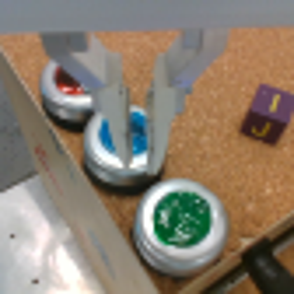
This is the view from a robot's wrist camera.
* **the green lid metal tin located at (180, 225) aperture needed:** 6.0 cm
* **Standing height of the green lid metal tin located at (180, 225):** 4.1 cm
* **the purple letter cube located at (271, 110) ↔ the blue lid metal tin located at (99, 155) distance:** 15.2 cm
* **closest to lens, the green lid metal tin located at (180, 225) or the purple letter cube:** the green lid metal tin
